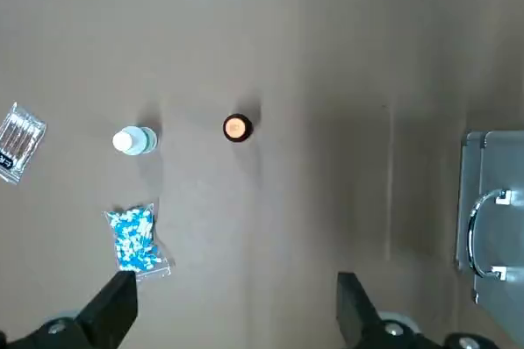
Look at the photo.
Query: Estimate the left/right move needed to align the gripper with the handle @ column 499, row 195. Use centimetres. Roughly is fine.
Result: It's 31 cm right.
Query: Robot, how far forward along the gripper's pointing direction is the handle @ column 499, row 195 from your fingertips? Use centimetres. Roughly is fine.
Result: Looks like 27 cm.
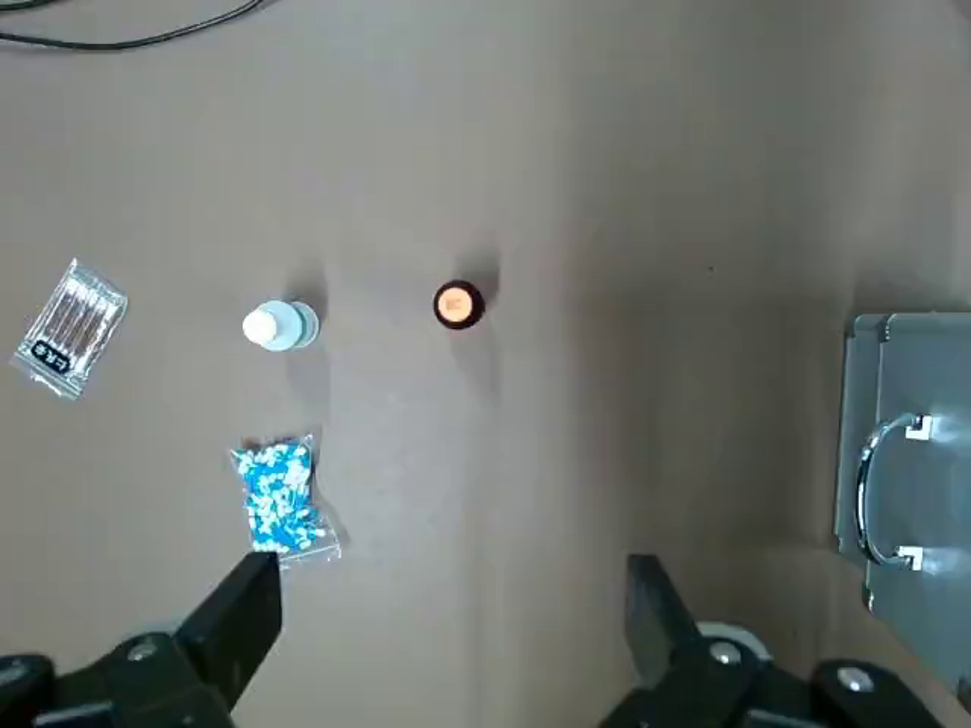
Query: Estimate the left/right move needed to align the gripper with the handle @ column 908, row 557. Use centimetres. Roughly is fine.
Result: It's 31 cm right.
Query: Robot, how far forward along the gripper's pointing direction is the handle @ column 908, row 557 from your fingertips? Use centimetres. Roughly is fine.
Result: Looks like 26 cm.
